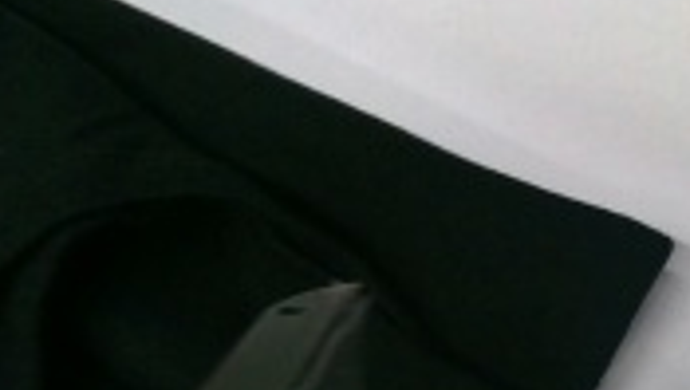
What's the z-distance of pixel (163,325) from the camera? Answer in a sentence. The distance between the lens and pixel (163,325) is 0.181 m.
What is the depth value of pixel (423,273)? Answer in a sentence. Along the camera's viewing axis, pixel (423,273) is 0.173 m out.
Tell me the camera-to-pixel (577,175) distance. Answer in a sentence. The z-distance from the camera to pixel (577,175) is 0.179 m.
